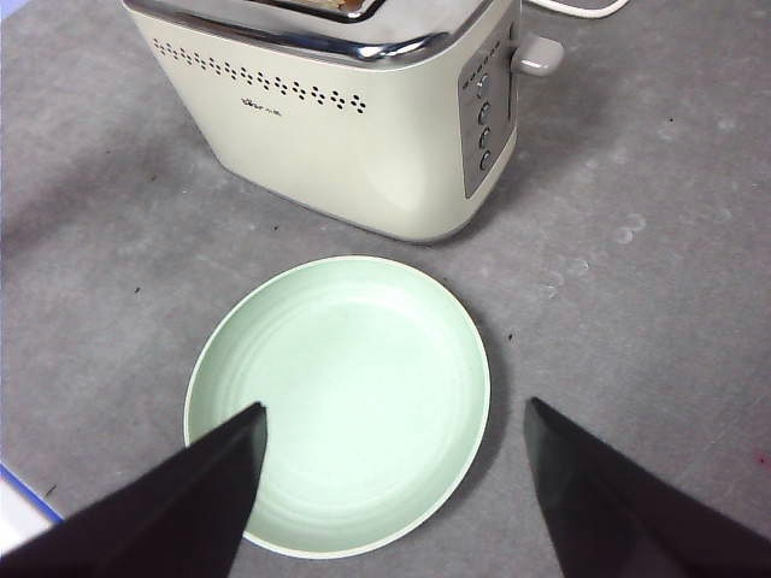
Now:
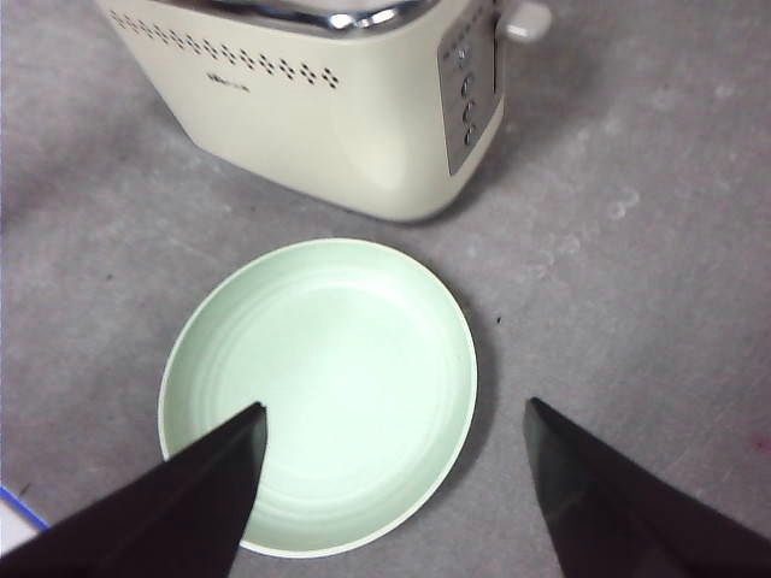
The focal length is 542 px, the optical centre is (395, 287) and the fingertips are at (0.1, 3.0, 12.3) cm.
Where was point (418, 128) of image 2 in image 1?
[437, 153]
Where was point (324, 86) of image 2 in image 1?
[352, 111]
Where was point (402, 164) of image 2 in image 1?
[421, 186]
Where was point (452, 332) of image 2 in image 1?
[465, 347]
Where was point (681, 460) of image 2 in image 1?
[686, 474]
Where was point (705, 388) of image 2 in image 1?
[709, 405]
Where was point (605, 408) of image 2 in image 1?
[613, 423]
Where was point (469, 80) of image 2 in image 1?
[485, 108]
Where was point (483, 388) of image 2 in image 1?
[495, 401]
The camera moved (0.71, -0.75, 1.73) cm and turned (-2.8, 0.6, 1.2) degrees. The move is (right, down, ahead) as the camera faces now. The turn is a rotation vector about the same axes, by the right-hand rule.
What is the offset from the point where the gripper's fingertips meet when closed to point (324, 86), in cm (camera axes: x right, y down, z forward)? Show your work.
Match in image 1: (352, 111)
Lens distortion: small
Without the rotation = (352, 111) rotated by (2.8, -0.6, -1.2) degrees = (341, 82)
Shift in x = 341 - 324 = 17 px
Pixels from centre = 341 - 395 = -54 px
Depth = (focal length · move right - pixels from centre · move ahead) / shift = (542 · 0.71 - (-54) · 1.73) / 17 = (384.82 - (-93.42)) / 17 = 478.24 / 17 = 28.1 cm
Right of the camera = (x - centre x) · depth / focal length = (324 - 395) · 28.1 / 542 = -3.7 cm
Down from the camera = (y - centre y) · depth / focal length = (86 - 287) · 28.1 / 542 = -10.4 cm
From the fingertips = (right, down, depth) - fingertips = (-3.7, -10.4, 28.1) - (0.1, 3.0, 12.3) = (-3.8, -13.4, 15.8) cm
Would closing now pinch that exact spot? no
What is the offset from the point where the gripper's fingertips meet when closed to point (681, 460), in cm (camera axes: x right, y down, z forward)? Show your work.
Match in image 1: (686, 474)
Lens distortion: small
Without the rotation = (686, 474) rotated by (2.8, -0.6, -1.2) degrees = (678, 438)
Shift in y = 438 - 460 = -22 px
Pixels from centre = 438 - 287 = 151 px
Depth = (focal length · move down - pixels from centre · move ahead) / shift = (542 · (-0.75) - 151 · 1.73) / (-22) = (-406.5 - 261.23) / (-22) = -667.73 / (-22) = 30.4 cm
Right of the camera = (x - centre x) · depth / focal length = (681 - 395) · 30.4 / 542 = 16.0 cm
Down from the camera = (y - centre y) · depth / focal length = (460 - 287) · 30.4 / 542 = 9.7 cm
From the fingertips = (right, down, depth) - fingertips = (16.0, 9.7, 30.4) - (0.1, 3.0, 12.3) = (15.9, 6.7, 18.1) cm
Would closing now pinch that exact spot? no
